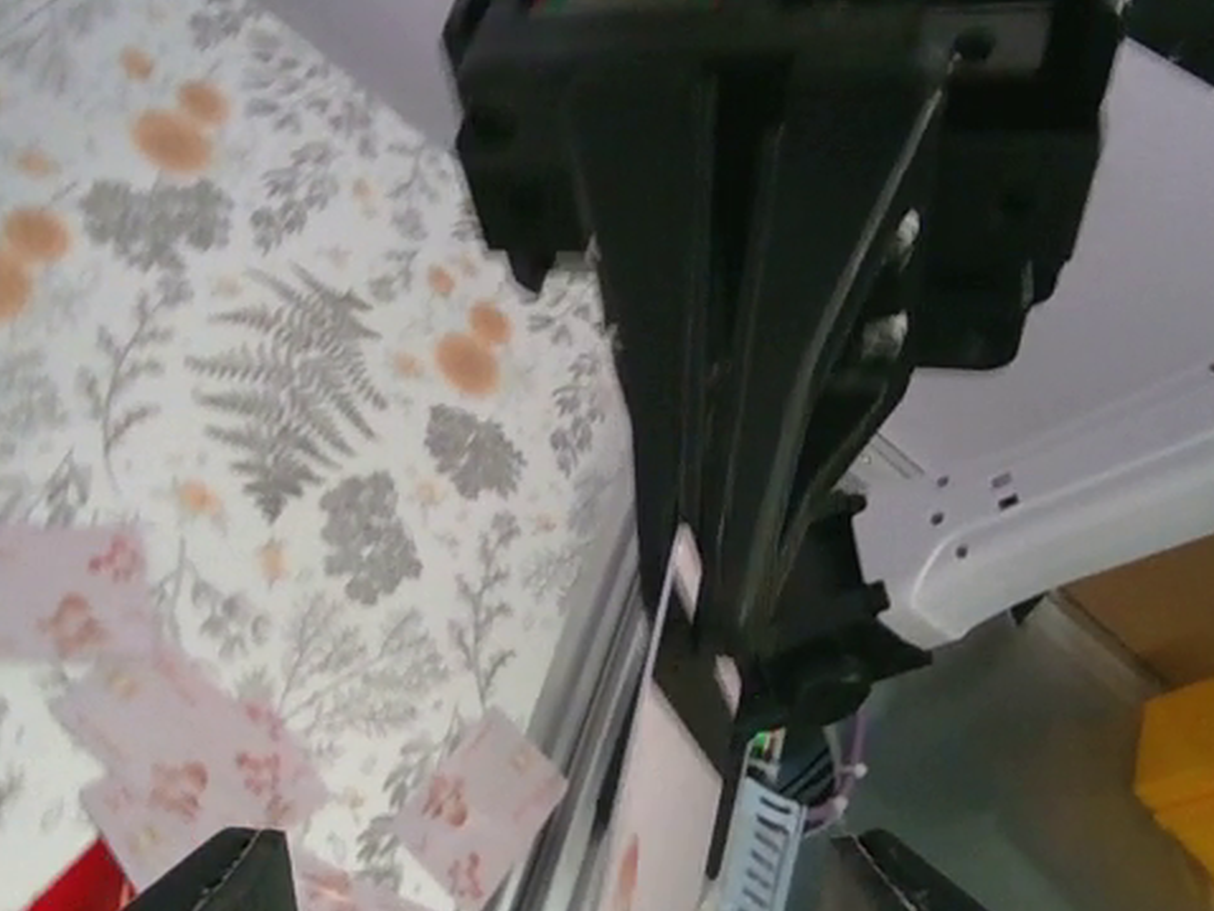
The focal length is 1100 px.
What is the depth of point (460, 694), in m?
0.52
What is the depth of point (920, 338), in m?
0.19
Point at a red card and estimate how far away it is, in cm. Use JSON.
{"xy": [90, 889], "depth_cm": 38.9}
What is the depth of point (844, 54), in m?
0.15
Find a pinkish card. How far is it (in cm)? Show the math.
Position in the image: (16, 589)
Opposite edges: (28, 659), (31, 527)
Size in the image = sqrt((31 - 28)**2 + (659 - 527)**2) = 132 px
Physical size ~ 5.3 cm
Depth = focal length * physical size / size in the image = 1100 * 5.3 / 132 = 44.2 cm
